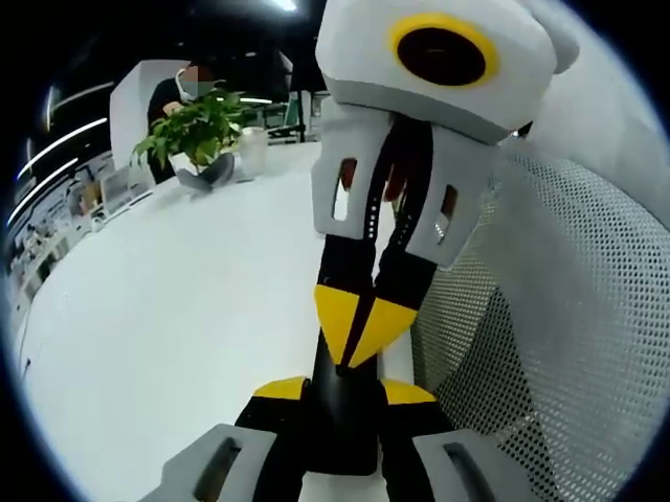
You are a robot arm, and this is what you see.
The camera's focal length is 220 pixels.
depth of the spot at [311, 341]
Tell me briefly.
The spot at [311, 341] sits 15.2 cm from the camera.
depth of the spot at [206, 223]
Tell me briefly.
The spot at [206, 223] sits 31.8 cm from the camera.
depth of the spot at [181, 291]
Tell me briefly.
The spot at [181, 291] sits 18.7 cm from the camera.
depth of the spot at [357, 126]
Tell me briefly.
The spot at [357, 126] sits 7.5 cm from the camera.
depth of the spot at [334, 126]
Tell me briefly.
The spot at [334, 126] sits 7.6 cm from the camera.
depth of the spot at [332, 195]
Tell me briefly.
The spot at [332, 195] sits 8.7 cm from the camera.
